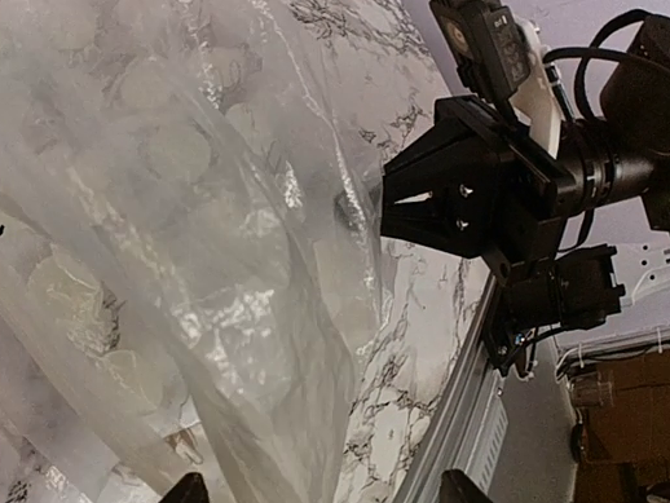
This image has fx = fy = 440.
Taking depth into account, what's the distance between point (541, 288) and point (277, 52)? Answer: 38.6 centimetres
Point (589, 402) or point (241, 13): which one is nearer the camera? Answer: point (241, 13)
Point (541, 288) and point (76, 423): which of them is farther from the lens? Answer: point (541, 288)
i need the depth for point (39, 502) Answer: 11.1 centimetres
